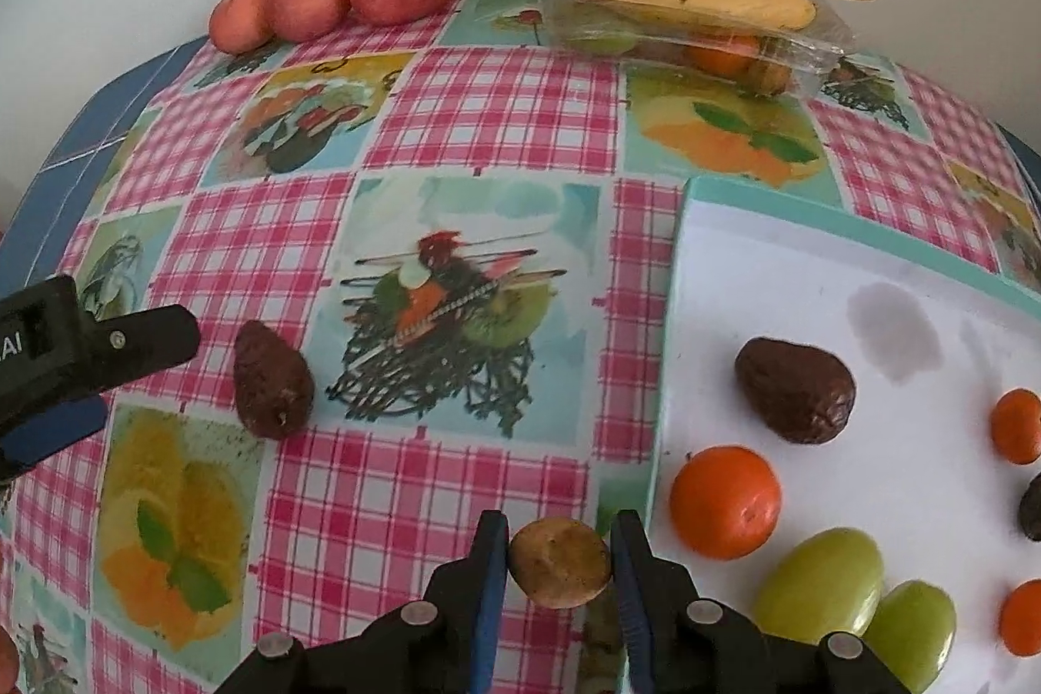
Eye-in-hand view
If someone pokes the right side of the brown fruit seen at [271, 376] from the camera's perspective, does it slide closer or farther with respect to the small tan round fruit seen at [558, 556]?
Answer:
farther
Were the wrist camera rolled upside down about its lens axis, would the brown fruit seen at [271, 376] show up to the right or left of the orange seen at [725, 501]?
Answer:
right
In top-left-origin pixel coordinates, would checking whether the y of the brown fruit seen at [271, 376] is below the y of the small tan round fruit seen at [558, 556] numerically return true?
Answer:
yes
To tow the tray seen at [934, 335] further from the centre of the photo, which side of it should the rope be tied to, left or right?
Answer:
right
